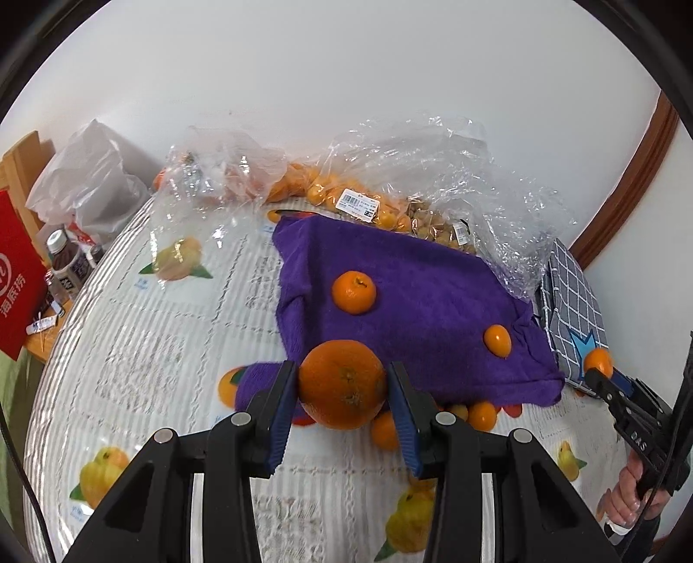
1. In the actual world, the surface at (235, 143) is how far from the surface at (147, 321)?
about 23.7 centimeters
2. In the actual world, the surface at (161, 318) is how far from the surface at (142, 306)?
about 2.9 centimeters
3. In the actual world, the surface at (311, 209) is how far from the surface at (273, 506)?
about 37.2 centimeters
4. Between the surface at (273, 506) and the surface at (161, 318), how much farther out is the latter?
about 6.5 centimeters
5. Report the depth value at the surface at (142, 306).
about 20.6 centimeters
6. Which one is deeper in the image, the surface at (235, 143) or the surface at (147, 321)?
the surface at (235, 143)
